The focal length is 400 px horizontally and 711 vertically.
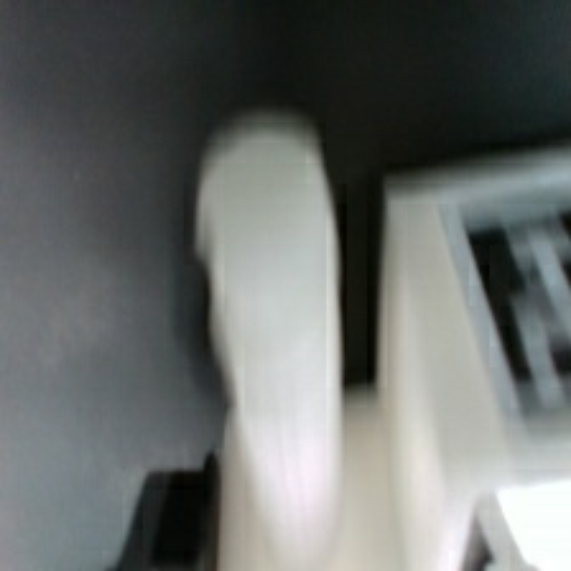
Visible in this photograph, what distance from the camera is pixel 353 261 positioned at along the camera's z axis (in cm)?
7.3

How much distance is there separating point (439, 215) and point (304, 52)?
0.024 metres

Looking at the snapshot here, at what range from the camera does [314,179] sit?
6.0 centimetres

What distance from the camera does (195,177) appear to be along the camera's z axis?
0.065 meters

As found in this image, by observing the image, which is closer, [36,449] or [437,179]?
[437,179]

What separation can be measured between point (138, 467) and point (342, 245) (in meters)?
0.059

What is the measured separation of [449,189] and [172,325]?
0.052m

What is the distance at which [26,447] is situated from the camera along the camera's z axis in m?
0.091

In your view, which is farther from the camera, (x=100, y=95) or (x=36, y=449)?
(x=36, y=449)

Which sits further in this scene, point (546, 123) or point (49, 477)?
point (49, 477)

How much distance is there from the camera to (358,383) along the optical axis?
0.083 m

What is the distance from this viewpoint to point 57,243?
70 millimetres

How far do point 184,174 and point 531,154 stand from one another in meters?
0.056

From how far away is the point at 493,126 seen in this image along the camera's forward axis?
0.064 metres

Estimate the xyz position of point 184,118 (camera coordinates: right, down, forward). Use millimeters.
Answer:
(-16, -14, 62)

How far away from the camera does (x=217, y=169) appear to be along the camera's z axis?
6.1 cm

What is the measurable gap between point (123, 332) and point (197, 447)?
0.080ft

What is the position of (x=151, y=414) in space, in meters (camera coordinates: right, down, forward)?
(-0.030, 0.016, 0.089)

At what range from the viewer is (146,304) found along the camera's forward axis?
0.076 m

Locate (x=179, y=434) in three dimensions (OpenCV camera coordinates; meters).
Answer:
(-0.025, 0.020, 0.092)
